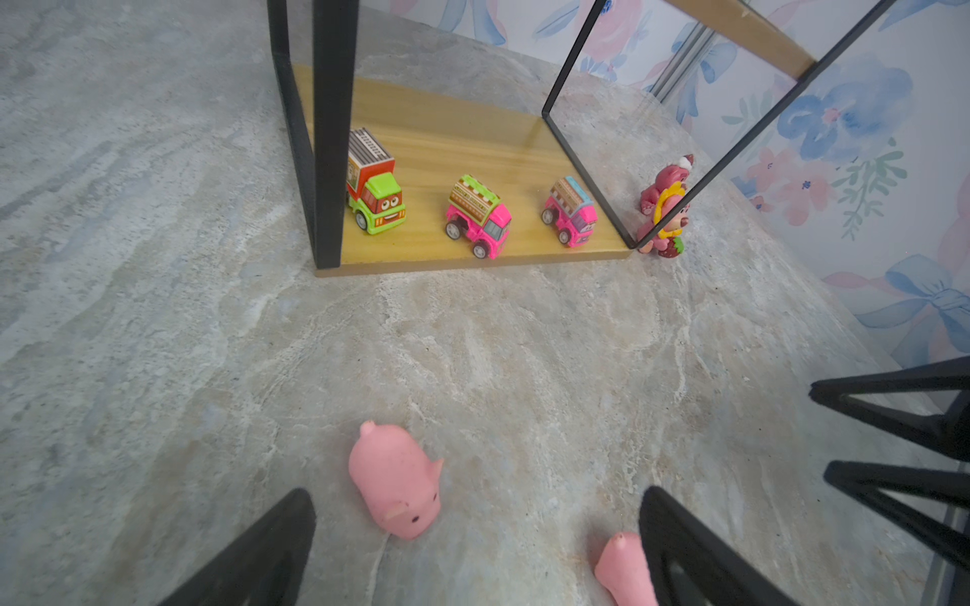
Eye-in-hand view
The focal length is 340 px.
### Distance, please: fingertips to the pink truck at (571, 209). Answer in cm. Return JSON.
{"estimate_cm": 24.1}

